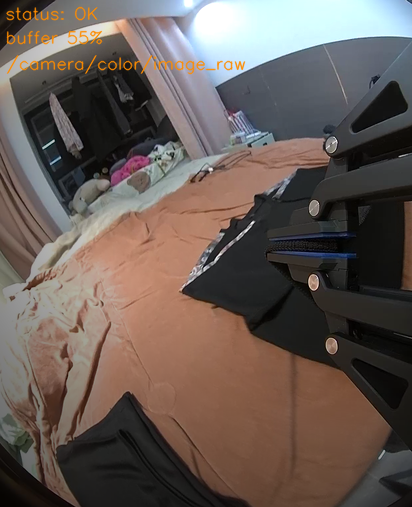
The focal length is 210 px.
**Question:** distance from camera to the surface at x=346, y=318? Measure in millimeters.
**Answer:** 60

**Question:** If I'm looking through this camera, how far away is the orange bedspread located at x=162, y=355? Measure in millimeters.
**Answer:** 304

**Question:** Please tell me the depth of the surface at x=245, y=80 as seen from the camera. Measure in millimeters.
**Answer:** 1475

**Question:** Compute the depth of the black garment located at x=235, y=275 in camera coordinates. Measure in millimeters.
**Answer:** 364

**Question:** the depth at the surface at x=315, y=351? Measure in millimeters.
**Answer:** 196

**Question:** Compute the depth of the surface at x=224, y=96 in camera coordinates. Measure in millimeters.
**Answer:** 1766

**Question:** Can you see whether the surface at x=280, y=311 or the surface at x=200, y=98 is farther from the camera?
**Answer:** surface at x=200, y=98

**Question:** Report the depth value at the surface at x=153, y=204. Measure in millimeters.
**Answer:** 1023

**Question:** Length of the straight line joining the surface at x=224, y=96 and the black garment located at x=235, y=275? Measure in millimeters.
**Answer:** 2259

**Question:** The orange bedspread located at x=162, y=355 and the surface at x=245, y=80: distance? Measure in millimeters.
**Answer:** 2270

